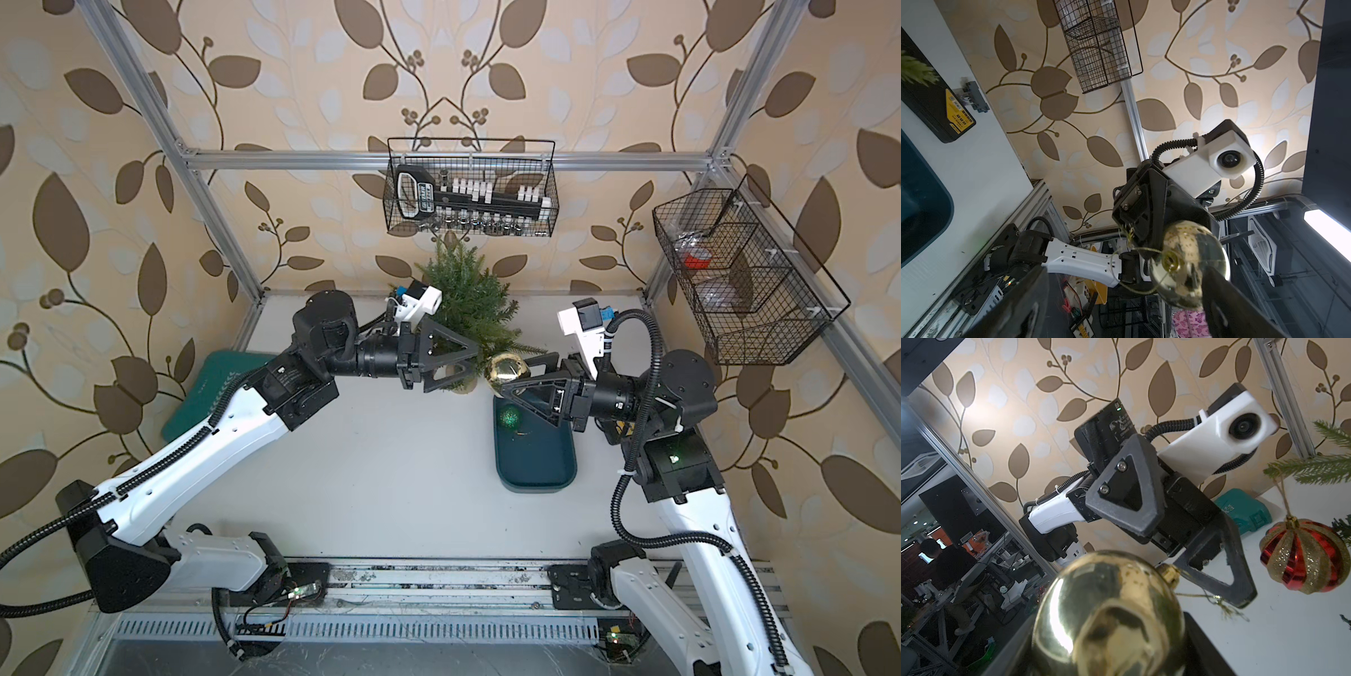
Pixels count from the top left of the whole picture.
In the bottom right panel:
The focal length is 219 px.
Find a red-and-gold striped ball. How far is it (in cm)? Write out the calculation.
Position in the image: (1304, 556)
Endpoints: (1294, 589), (1315, 521)
Size in the image = sqrt((1315 - 1294)^2 + (589 - 521)^2) = 71 px
True size: about 7.2 cm
Depth = focal length * true size / size in the image = 219 * 7.2 / 71 = 22.2 cm
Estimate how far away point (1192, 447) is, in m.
0.201
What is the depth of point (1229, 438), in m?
0.188
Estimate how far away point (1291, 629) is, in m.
0.436
